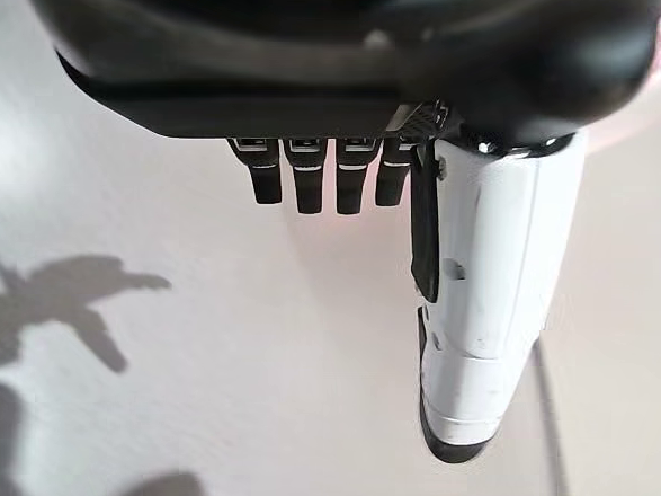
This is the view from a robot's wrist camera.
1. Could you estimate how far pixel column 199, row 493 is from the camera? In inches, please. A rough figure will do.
21 inches.
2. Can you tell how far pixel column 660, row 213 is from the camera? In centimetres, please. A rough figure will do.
98 centimetres.
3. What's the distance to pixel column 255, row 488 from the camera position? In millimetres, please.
576 millimetres.
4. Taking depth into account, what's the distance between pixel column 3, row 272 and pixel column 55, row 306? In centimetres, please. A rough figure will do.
7 centimetres.
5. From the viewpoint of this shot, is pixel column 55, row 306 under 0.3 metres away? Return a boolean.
False
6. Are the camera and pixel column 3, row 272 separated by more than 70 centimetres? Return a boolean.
False
